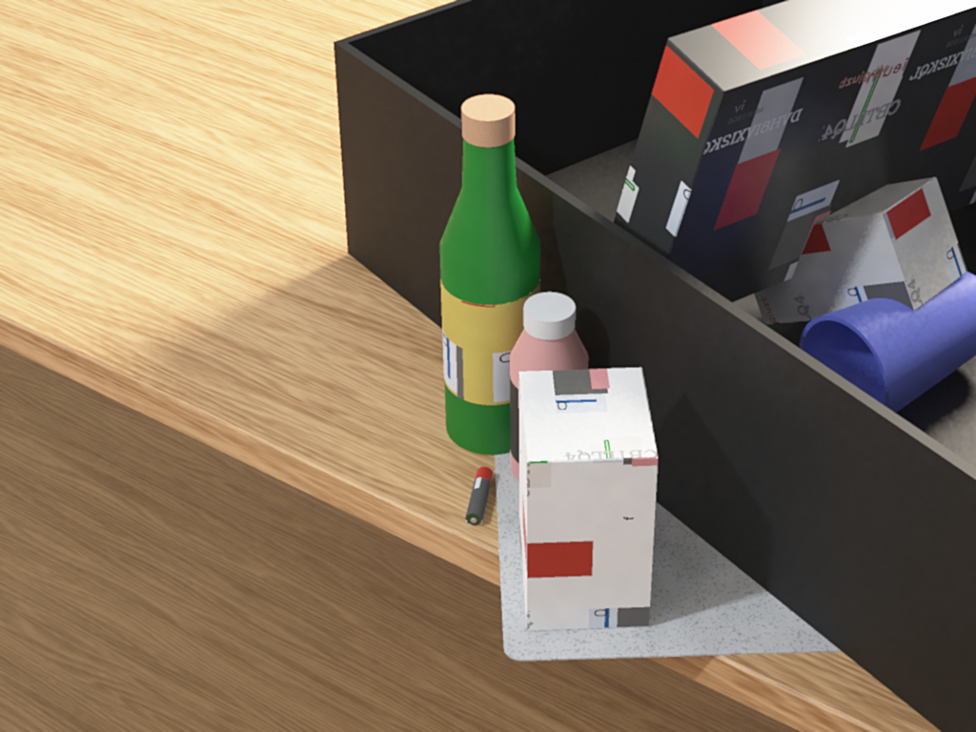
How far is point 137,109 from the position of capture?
5.122 feet

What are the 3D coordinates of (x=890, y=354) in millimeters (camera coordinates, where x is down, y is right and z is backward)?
(-7, 245, -1166)

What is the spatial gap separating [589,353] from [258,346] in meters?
0.26

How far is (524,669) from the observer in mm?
2135

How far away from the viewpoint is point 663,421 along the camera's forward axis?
1.12 m

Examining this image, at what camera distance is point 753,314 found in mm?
1313

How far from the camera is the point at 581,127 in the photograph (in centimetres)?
146.0

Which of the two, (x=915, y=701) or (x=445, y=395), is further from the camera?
(x=445, y=395)

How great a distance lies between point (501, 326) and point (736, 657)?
240 mm

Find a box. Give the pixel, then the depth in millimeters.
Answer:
(798,130), 1123 millimeters

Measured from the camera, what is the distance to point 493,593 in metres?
2.23

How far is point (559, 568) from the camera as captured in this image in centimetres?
104.8

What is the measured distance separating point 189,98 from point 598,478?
0.70 m

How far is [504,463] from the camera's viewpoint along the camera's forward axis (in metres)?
1.19

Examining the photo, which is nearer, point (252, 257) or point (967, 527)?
point (967, 527)

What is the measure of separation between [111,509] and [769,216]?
4.502ft

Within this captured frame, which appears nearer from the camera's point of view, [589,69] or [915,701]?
[915,701]

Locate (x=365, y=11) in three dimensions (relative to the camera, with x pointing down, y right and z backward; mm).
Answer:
(-314, -109, -1696)
